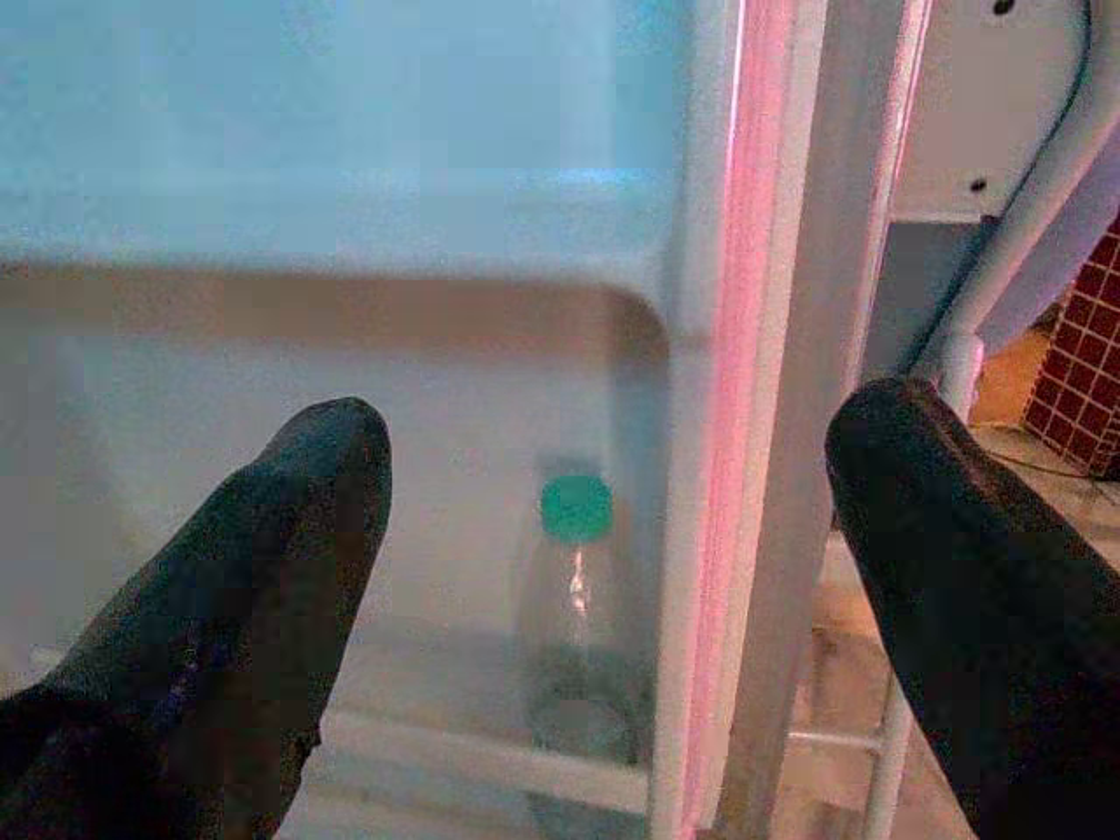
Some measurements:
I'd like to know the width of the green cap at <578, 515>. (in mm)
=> 27 millimetres.
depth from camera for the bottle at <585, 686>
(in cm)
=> 32.4 centimetres.
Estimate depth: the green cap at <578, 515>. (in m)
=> 0.268 metres.
